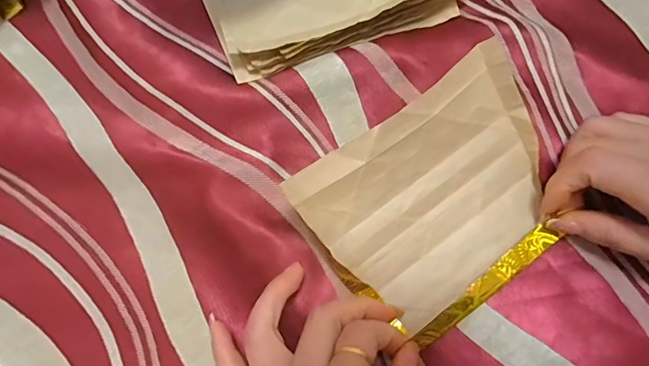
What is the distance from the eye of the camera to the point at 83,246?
269 mm

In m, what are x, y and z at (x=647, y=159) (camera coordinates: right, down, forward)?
(0.157, -0.011, 0.208)

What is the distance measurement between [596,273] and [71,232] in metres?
0.31

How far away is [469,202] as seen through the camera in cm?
25.3

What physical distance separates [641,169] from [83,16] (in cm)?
32.9

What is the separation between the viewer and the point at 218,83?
0.926ft

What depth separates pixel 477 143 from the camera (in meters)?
0.25

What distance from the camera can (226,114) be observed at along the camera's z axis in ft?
0.91

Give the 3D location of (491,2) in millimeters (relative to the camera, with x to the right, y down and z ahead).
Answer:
(109, -117, 290)

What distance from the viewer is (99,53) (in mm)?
289

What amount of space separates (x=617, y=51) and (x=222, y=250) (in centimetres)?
27.7

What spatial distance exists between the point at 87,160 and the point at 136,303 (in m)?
0.09

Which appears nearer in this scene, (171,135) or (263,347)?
(263,347)

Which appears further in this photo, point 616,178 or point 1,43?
point 1,43

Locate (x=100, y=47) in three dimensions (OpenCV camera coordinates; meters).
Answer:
(-0.137, -0.083, 0.289)

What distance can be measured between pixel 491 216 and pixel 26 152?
279 mm

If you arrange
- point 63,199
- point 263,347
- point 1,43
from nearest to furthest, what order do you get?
point 263,347 < point 63,199 < point 1,43

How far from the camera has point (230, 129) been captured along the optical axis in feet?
0.90

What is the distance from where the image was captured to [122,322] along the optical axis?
0.26m

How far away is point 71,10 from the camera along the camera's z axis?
0.30 metres

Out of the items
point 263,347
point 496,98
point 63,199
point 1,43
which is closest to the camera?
point 263,347
